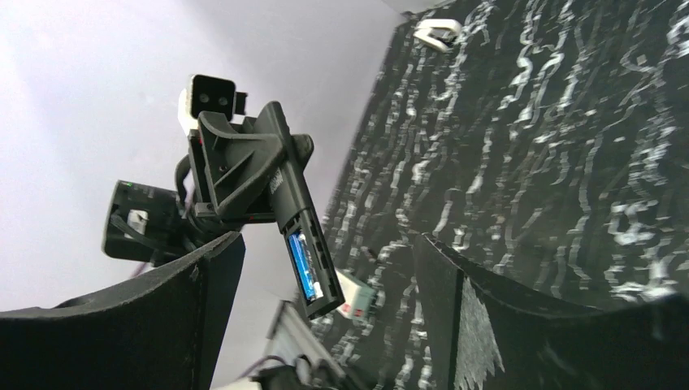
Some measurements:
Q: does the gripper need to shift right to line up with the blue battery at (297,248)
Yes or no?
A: No
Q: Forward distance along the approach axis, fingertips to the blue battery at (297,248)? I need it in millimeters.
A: Around 36 mm
